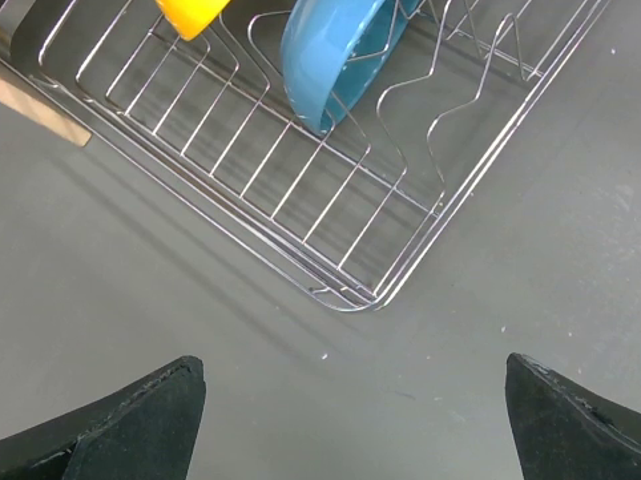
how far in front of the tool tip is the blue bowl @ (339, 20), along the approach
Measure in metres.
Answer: 0.213
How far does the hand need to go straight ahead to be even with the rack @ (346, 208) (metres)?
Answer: 0.205
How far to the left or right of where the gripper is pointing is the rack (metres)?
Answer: 0.005 to the left
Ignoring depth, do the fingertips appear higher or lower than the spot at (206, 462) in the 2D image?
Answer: higher
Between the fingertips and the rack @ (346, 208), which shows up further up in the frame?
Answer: the rack @ (346, 208)
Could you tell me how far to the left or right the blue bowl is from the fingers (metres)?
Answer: 0.008 to the left
